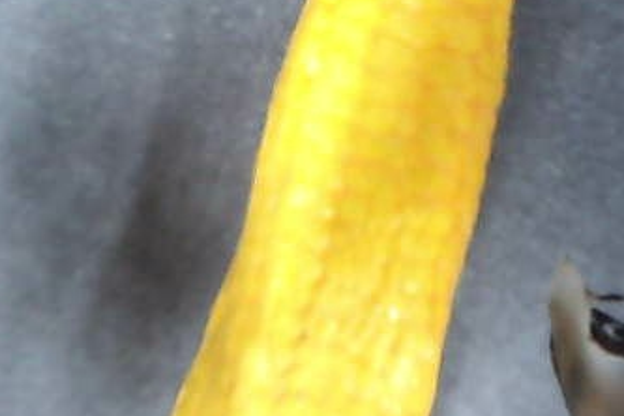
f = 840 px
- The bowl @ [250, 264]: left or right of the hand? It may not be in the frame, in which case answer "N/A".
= N/A
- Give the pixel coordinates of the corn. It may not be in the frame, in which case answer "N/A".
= [383, 171]
